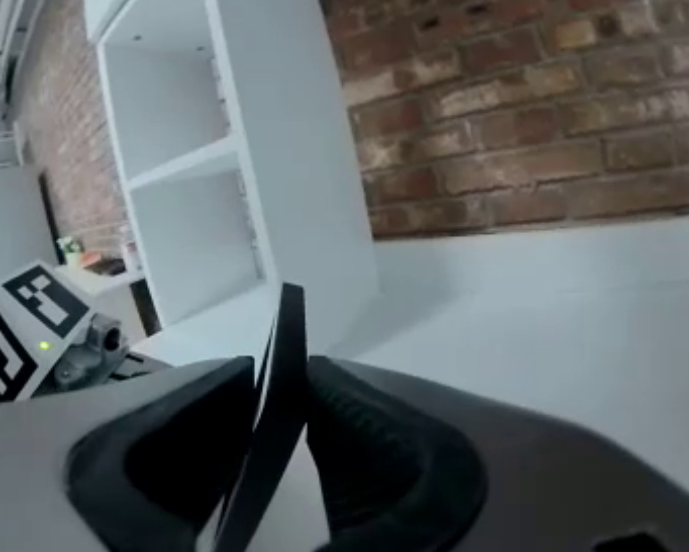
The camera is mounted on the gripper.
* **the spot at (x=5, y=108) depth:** 176.8 centimeters.
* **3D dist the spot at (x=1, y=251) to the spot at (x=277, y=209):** 242.1 centimeters.
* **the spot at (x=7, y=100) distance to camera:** 168.2 centimeters.
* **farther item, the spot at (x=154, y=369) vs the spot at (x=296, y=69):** The spot at (x=296, y=69).
